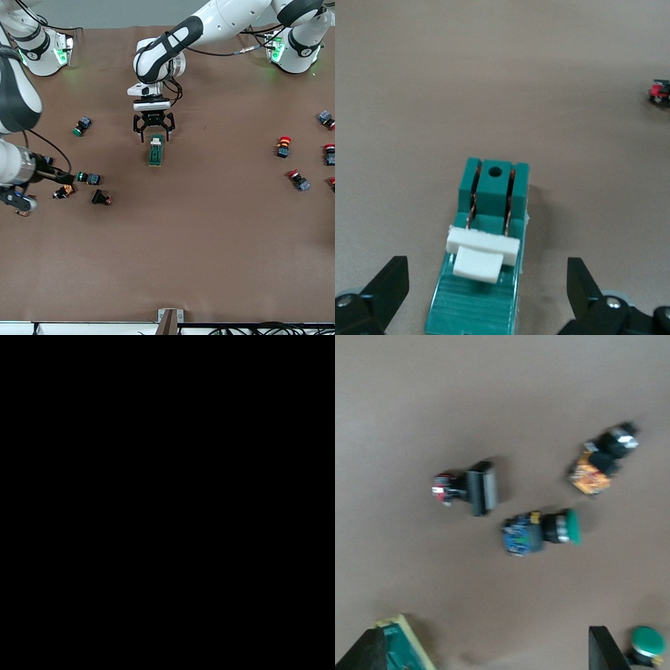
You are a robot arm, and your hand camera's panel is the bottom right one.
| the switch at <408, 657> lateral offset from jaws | left: 4.6 inches |
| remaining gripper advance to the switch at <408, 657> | 10.2 inches |
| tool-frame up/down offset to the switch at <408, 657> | down: 6.5 inches |
